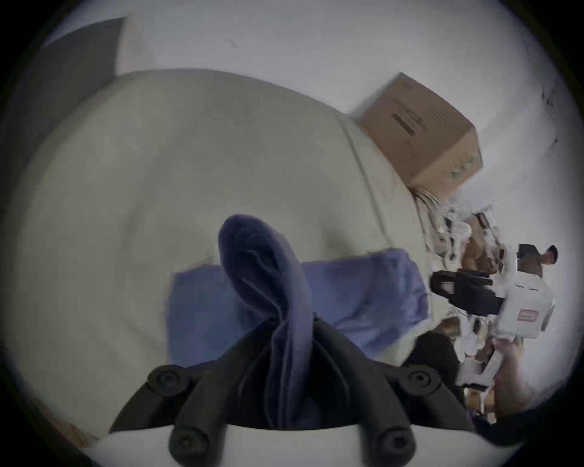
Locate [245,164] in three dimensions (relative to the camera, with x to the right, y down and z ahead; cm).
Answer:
(-8.4, -12.7, 28.9)

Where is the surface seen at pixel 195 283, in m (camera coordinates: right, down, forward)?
(-0.108, 0.055, 0.169)

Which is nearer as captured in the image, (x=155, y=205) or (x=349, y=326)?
(x=155, y=205)

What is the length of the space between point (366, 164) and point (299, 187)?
0.384 meters

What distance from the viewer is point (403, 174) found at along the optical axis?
2.396ft

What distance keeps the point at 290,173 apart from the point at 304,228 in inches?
4.93

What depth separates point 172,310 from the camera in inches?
5.65

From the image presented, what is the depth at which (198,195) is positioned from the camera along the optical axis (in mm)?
220

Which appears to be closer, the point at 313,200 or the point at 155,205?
the point at 155,205

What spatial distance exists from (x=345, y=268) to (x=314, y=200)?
139mm

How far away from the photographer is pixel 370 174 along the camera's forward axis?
52.5 centimetres

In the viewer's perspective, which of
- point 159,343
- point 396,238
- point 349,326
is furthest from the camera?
point 396,238

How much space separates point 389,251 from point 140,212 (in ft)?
1.506

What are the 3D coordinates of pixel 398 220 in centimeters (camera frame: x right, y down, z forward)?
(33.1, -4.3, 47.4)

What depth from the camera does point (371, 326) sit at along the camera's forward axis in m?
0.233

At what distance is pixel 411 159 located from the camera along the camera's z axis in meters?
0.685

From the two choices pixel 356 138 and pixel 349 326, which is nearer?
pixel 349 326

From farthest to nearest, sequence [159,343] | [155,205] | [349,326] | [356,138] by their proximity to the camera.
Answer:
1. [356,138]
2. [349,326]
3. [155,205]
4. [159,343]

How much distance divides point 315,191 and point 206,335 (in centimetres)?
30.4

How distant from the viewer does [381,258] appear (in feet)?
1.038

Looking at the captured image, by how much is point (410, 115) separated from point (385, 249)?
851mm

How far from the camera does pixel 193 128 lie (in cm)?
27.4

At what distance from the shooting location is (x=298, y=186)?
1.055 ft
